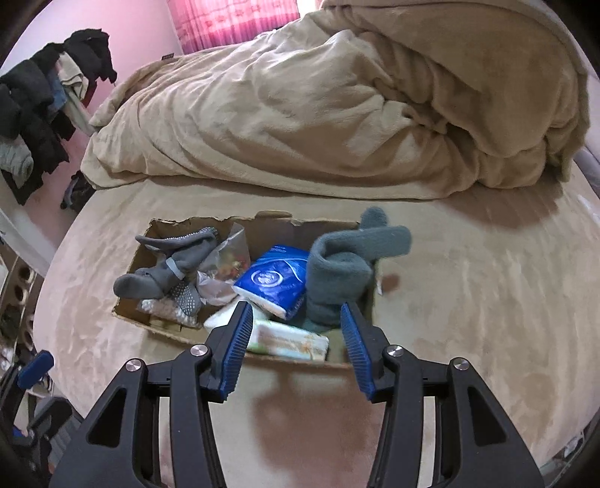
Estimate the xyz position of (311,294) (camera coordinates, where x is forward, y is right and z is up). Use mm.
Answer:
(174, 11, -37)

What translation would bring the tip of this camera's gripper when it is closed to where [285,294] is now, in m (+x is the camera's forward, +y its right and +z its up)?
(0.050, -0.010, -0.002)

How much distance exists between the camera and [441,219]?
0.275m

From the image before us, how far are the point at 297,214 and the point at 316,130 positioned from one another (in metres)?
0.114

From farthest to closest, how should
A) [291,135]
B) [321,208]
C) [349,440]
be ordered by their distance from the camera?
[321,208]
[291,135]
[349,440]

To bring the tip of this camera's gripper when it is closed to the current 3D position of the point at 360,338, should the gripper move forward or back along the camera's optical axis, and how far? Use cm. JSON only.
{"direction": "back", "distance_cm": 4.2}

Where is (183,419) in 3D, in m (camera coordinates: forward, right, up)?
(0.043, -0.030, -0.047)

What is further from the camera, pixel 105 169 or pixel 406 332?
pixel 105 169

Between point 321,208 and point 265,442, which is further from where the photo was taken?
point 321,208

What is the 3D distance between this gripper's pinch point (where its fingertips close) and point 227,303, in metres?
0.101

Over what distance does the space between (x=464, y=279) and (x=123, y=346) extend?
0.437m

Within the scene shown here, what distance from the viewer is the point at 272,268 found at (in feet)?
0.659

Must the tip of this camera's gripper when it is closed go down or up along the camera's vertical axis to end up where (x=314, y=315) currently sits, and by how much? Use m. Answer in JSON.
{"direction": "down", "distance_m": 0.020}

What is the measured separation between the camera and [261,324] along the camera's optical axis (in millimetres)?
151

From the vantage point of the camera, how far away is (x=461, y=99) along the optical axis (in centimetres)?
19.5

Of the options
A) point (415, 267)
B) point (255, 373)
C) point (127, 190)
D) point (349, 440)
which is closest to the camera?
point (349, 440)

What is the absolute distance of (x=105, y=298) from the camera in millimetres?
266

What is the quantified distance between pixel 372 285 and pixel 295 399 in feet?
0.414

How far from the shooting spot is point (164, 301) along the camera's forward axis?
0.682 feet

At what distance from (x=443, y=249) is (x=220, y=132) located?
347 millimetres

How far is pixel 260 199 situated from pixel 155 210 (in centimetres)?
20.9

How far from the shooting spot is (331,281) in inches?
6.10

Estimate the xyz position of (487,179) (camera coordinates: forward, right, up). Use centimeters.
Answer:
(28.0, 32.3, 11.2)

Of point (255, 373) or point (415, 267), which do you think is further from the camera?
point (415, 267)

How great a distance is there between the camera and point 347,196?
313 mm

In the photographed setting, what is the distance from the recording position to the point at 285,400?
0.590ft
